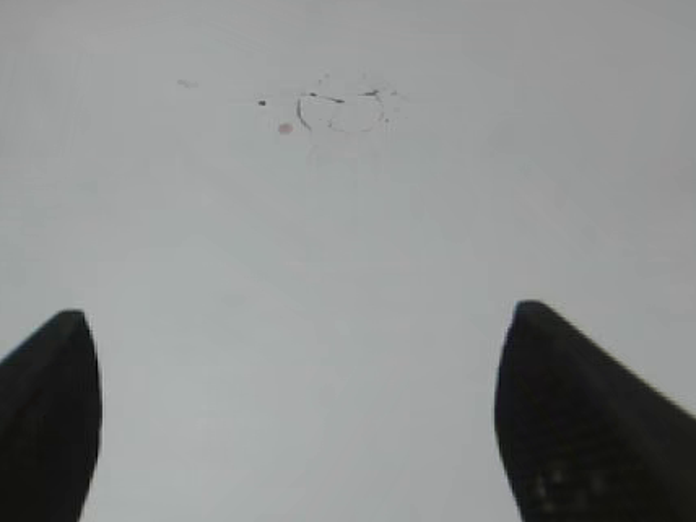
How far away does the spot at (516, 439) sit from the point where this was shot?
117 millimeters
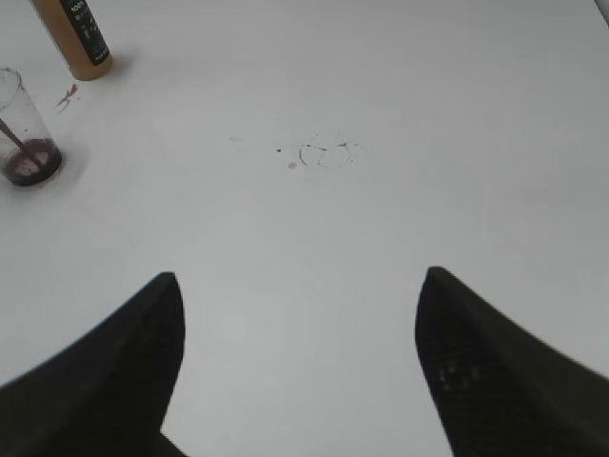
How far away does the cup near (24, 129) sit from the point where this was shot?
411 millimeters
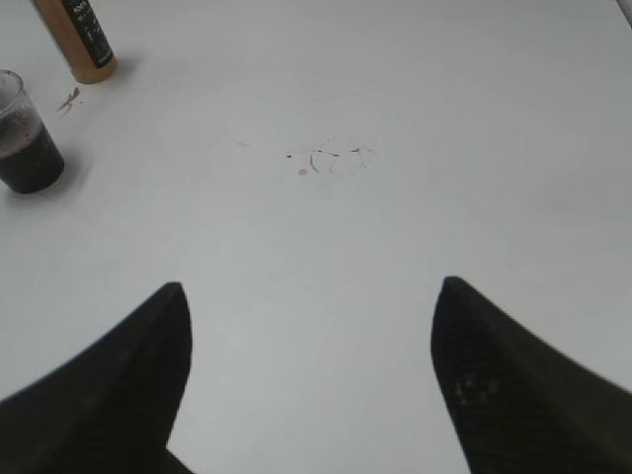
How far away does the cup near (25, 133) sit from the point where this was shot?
410 millimeters
